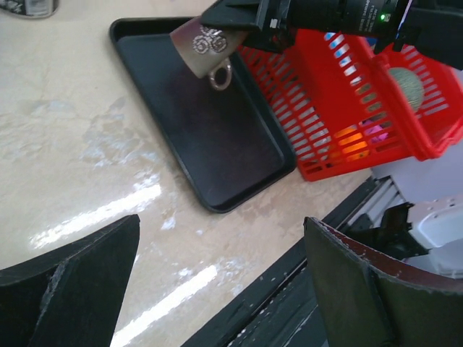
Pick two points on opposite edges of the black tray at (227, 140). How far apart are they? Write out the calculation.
Physical span ≈ 34.0 cm
Edges: (158, 18), (257, 193)
Apparent span = √((257 - 158)² + (193 - 18)²) = 201 px
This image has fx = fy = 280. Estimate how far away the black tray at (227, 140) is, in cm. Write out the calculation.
Distance = focal length · physical span / apparent span = 280 · 34.0 / 201 = 47.4 cm
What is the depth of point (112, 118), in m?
0.397
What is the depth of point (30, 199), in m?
0.313
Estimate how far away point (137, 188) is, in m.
0.384
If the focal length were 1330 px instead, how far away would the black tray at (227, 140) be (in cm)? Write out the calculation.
Distance = focal length · physical span / apparent span = 1330 · 34.0 / 201 = 225.0 cm
